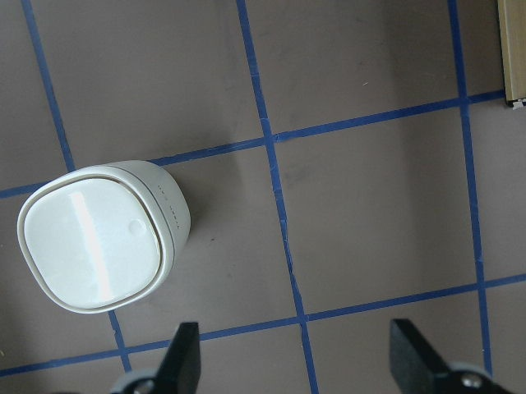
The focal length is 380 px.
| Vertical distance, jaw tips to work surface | 32 centimetres. |
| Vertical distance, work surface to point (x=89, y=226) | 14 centimetres. |
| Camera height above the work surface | 47 centimetres. |
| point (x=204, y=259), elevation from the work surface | 0 centimetres. |
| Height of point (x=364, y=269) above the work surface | 0 centimetres. |
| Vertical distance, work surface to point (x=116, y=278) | 14 centimetres. |
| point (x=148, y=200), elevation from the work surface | 13 centimetres. |
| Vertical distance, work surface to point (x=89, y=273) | 14 centimetres. |
